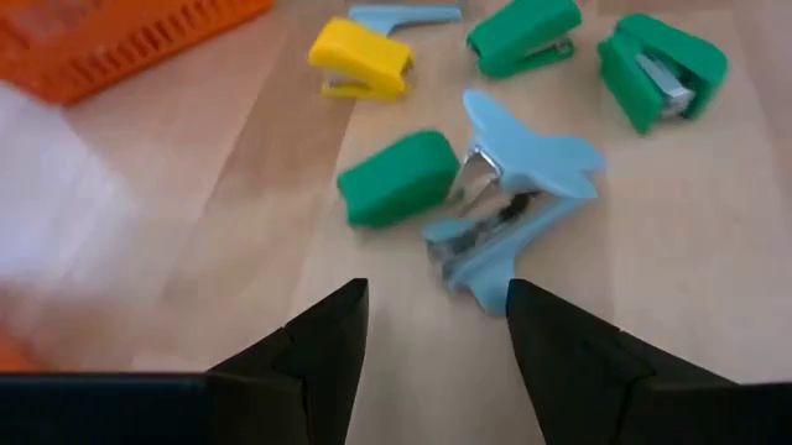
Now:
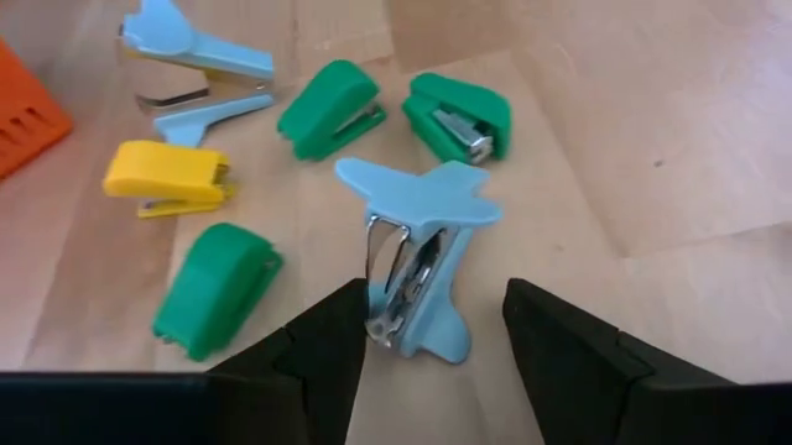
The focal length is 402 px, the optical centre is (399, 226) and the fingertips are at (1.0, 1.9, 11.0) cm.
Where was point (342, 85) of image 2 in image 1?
[539, 13]
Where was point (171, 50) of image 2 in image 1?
out of view
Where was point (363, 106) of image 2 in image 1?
[555, 38]
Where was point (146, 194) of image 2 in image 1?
[341, 70]
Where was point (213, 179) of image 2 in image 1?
[401, 71]
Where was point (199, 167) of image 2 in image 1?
[393, 56]
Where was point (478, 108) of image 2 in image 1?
[690, 58]
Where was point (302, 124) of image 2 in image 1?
[492, 41]
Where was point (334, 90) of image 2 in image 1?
[531, 16]
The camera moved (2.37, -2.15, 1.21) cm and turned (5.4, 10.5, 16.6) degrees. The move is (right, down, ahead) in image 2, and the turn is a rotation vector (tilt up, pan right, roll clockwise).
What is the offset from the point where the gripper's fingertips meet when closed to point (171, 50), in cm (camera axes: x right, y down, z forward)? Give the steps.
Match in image 1: out of view, so can't triangulate
Depth by eye ≈ 13.8 cm
Right of the camera ≈ -7.9 cm
Down from the camera ≈ -6.2 cm
Offset = (right, down, depth) − fingertips = (-7.9, -6.2, 13.8) − (1.0, 1.9, 11.0) = (-8.9, -8.1, 2.8) cm
Between the fingers? no
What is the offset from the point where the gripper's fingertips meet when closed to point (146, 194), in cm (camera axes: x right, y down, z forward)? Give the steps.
Match in image 1: (341, 70)
Lens distortion: small
Without the rotation = (341, 70) rotated by (-5.4, -10.5, -16.6) degrees = (228, 139)
Disparity in x = 228 − 146 = 82 px
Pixels from centre = 228 − 399 = -171 px
Depth = (focal length × move right − pixels from centre × move ahead) / disparity = (402 × 2.37 − (-171) × 1.21) / 82 = (952.74 − (-206.91)) / 82 = 1159.65 / 82 = 14.1 cm
Right of the camera = (x − centre x) × depth / focal length = (146 − 399) × 14.1 / 402 = -8.9 cm
Down from the camera = (y − centre y) × depth / focal length = (194 − 226) × 14.1 / 402 = -1.1 cm
Offset = (right, down, depth) − fingertips = (-8.9, -1.1, 14.1) − (1.0, 1.9, 11.0) = (-9.9, -3.0, 3.1) cm
Between the fingers? no
